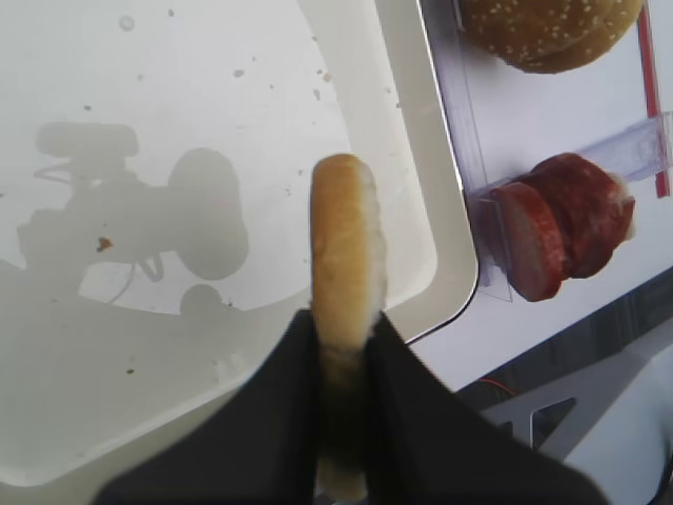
> Say the depth of the surface at (252, 95).
0.239 meters
> how far apart the surface at (257, 125) and the surface at (276, 365)
0.170 meters
> How far back from the lens is the surface at (276, 365)?
0.090 meters
> Is it the case that the surface at (554, 439) lies farther from the camera than the surface at (224, 185)? Answer yes or no.
yes
> What's the z-distance of the surface at (257, 125) from the camera?
0.241 meters
